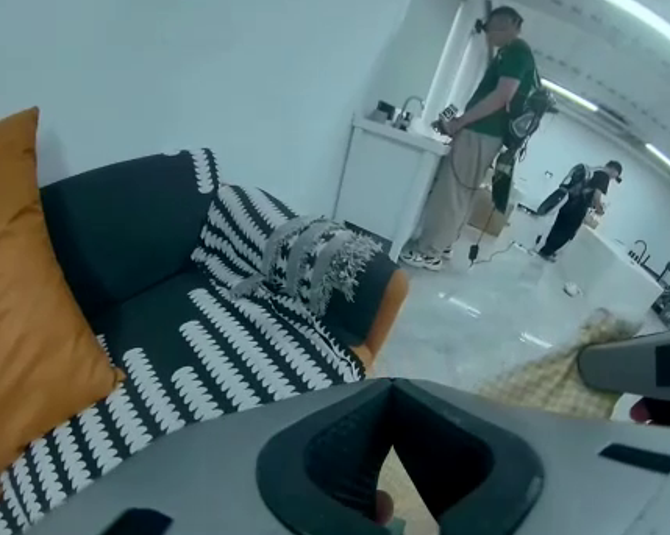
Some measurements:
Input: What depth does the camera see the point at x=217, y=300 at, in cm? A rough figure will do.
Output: 54
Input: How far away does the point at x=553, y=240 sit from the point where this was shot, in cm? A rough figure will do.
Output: 210
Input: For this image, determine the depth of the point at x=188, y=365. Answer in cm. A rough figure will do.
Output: 40
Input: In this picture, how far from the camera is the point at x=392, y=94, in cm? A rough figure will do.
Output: 153
